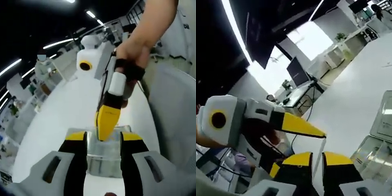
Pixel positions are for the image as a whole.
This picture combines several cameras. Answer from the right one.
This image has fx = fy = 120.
1. Are the camera and the spot at pixel (299, 63) separated by more than 200 centimetres?
A: No B: Yes
A: No
2. By how much does the camera's distance to the spot at pixel (331, 24) exceed its distance to the spot at pixel (359, 21)?
A: 147.8 centimetres B: 280.3 centimetres C: 531.3 centimetres
A: 147.8 centimetres
3. For this image, determine the depth of the spot at pixel (384, 153).
A: 27.6 centimetres B: 16.6 centimetres
B: 16.6 centimetres
